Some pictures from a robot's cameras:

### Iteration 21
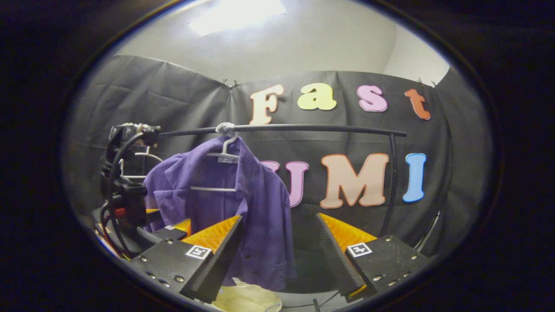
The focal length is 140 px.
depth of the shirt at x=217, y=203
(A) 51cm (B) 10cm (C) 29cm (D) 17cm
C

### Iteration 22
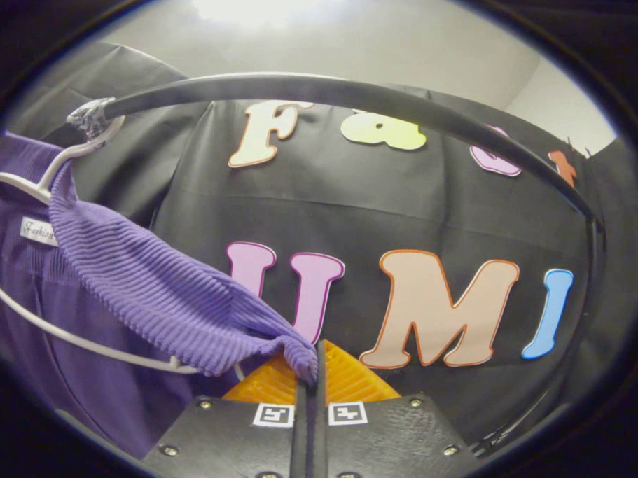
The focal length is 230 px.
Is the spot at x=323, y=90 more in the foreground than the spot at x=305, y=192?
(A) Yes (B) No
A
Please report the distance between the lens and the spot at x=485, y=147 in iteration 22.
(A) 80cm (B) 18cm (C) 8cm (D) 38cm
C

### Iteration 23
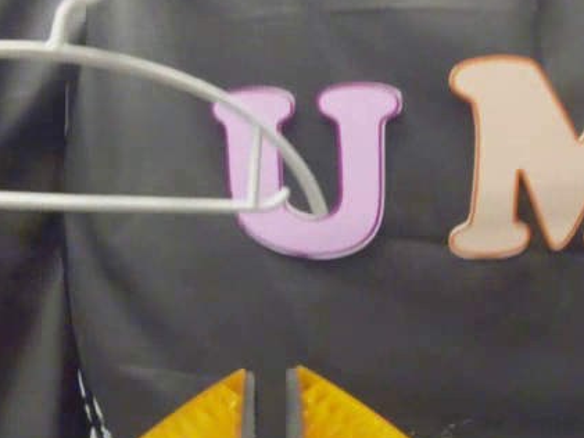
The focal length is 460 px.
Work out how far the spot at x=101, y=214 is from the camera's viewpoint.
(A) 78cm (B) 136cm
A
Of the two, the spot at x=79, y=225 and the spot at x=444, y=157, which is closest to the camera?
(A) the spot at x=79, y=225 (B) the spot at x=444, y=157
B
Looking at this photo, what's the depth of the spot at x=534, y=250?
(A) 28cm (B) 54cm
B
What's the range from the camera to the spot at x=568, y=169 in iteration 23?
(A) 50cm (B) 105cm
A
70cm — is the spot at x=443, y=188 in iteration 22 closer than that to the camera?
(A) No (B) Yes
B
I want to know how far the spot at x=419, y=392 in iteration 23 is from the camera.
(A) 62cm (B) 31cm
A
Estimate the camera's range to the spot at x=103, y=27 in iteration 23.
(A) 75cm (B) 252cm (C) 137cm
A
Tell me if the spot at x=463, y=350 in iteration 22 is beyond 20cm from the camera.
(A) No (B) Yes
B
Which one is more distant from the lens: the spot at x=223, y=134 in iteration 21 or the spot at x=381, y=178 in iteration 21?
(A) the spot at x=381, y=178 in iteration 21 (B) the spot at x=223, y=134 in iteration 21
A
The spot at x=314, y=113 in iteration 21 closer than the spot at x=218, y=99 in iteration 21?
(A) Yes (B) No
A
